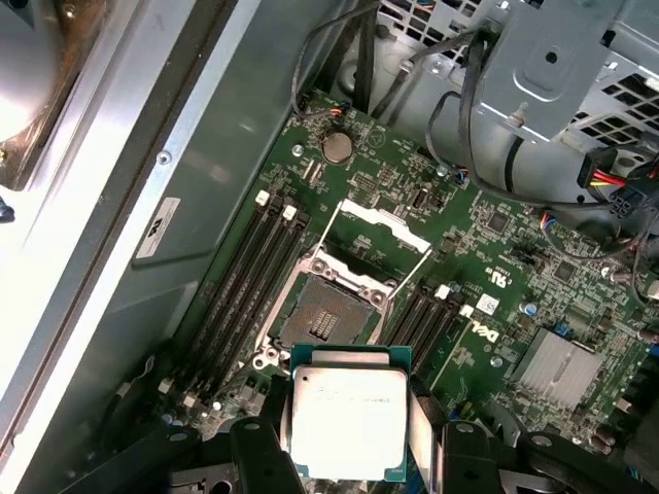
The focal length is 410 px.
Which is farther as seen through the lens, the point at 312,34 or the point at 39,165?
the point at 39,165

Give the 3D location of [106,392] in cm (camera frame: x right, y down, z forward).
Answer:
(-12.8, 8.0, 23.4)

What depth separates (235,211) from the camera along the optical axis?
28.3 centimetres

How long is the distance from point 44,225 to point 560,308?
396 millimetres

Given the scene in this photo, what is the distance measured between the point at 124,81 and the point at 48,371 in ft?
0.807

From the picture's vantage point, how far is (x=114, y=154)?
1.031 feet

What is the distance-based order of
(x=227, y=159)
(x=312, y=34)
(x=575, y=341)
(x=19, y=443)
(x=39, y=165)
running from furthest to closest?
(x=39, y=165), (x=575, y=341), (x=312, y=34), (x=227, y=159), (x=19, y=443)

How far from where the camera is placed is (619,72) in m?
0.209

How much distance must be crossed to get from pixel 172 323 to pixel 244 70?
0.187m

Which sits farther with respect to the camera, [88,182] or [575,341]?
[88,182]

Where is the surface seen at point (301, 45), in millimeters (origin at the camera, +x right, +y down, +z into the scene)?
(-15, -122, 236)

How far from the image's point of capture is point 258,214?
11.21 inches

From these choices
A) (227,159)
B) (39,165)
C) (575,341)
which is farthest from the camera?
(39,165)

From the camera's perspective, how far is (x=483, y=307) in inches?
11.33

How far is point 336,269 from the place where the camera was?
279 mm

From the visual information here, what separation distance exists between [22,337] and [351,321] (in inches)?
10.62

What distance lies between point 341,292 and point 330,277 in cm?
1.3

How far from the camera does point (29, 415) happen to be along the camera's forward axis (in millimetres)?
146

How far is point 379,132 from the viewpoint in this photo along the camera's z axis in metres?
0.282

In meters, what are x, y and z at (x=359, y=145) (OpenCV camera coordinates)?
(0.022, -0.076, 0.283)

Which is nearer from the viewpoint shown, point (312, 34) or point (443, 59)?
point (312, 34)

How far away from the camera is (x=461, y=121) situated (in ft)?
0.720

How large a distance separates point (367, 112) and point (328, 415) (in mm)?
221
